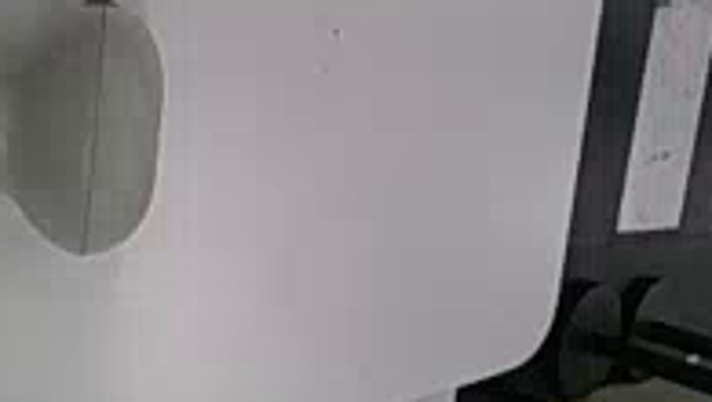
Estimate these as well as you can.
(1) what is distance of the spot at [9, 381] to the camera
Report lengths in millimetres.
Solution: 253 millimetres
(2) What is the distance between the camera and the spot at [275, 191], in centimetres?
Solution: 32.5 centimetres
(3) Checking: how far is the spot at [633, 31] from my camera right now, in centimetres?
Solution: 216.0 centimetres
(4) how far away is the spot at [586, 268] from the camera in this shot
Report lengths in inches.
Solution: 88.0 inches
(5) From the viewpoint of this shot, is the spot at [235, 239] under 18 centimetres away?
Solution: no
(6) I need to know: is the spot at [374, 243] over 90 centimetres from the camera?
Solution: no
